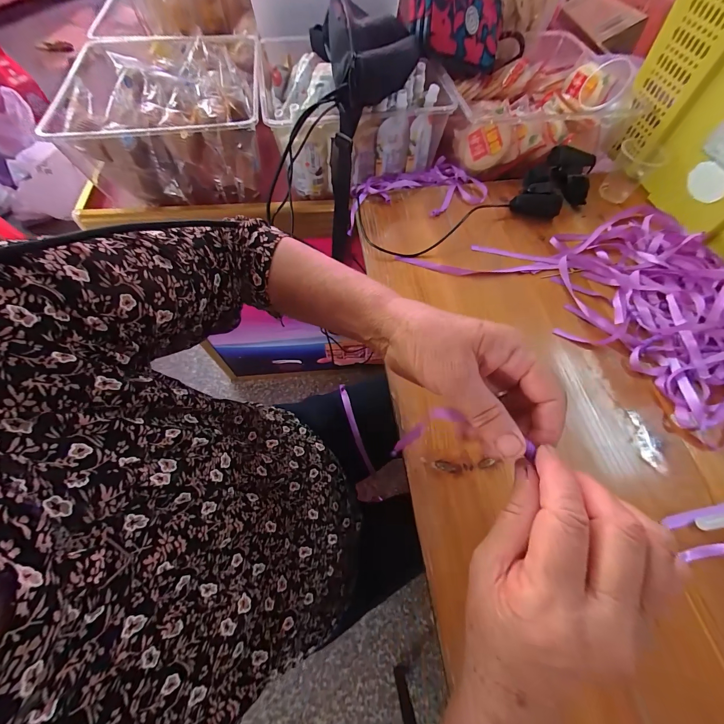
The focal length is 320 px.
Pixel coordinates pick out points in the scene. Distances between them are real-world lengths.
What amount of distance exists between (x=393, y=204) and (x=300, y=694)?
3.789ft

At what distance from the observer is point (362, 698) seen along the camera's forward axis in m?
0.818

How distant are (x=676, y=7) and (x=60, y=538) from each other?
89.9 centimetres

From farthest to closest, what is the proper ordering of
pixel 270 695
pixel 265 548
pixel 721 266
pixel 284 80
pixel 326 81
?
pixel 270 695 > pixel 284 80 > pixel 326 81 > pixel 721 266 > pixel 265 548

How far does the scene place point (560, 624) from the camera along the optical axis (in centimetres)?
12.8

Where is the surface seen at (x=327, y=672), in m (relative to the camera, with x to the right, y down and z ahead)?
(-0.090, 0.806, 0.831)

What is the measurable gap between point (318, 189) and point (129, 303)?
46.2 centimetres

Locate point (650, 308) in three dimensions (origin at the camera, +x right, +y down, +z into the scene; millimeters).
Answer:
(380, -71, 421)

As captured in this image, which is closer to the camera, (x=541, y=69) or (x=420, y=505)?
(x=420, y=505)

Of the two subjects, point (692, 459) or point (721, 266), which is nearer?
point (692, 459)

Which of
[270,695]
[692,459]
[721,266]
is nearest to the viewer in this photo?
[692,459]

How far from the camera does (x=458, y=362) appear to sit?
0.185m

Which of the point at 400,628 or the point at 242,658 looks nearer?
the point at 242,658

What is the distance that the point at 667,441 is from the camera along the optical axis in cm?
35.6

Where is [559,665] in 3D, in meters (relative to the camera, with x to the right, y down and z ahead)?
(0.080, 0.123, 0.130)

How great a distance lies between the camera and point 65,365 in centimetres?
18.2

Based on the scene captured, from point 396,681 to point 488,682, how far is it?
0.950m

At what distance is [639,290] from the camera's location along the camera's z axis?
0.432 metres

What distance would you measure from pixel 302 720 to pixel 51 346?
1077mm

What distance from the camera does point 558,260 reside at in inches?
18.37

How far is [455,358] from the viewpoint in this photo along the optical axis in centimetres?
18.5

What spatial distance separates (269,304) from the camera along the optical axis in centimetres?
30.1

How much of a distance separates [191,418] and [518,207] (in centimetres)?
55.3
